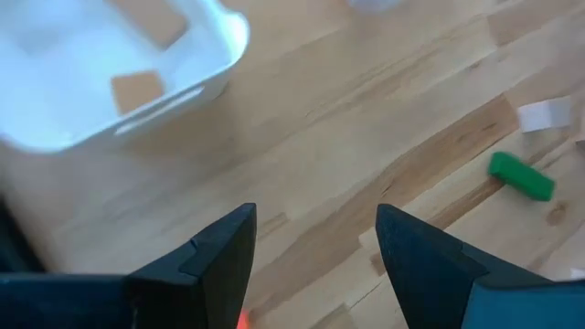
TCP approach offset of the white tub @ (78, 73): 0.14 meters
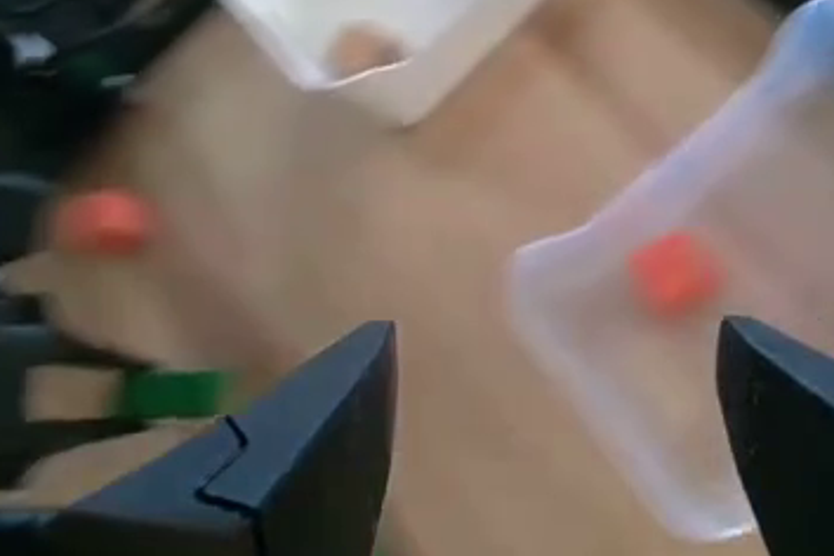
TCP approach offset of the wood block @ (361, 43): 0.35 meters
